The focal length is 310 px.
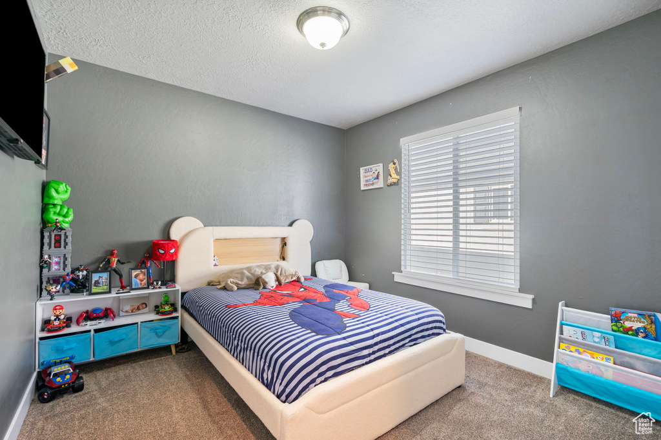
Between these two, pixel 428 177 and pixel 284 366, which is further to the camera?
pixel 428 177

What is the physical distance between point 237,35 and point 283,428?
8.12 ft

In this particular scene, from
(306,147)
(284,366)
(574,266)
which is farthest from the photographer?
(306,147)

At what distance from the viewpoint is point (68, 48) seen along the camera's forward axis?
2408mm

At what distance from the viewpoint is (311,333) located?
1744 mm

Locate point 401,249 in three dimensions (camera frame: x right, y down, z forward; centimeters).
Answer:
(83, 34, 359)

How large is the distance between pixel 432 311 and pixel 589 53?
87.2 inches

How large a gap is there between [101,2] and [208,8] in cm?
65

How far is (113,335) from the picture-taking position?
94.7 inches

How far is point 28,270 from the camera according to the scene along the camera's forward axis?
1993 mm

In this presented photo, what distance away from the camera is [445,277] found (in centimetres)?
315

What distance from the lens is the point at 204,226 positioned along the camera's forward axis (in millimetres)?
3205

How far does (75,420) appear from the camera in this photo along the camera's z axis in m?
1.83

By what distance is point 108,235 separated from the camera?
272 cm

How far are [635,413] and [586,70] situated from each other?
91.8 inches

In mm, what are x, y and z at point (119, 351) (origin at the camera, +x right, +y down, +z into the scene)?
(-1681, 1053, 2445)

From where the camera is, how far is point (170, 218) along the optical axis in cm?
303

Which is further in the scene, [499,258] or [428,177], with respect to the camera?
[428,177]

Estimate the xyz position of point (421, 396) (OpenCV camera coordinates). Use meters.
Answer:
(0.56, 1.10, 1.90)

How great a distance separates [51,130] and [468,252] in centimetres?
379

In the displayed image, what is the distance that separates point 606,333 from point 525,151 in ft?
4.74

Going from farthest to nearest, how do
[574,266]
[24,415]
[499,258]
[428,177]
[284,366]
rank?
[428,177] > [499,258] > [574,266] > [24,415] > [284,366]
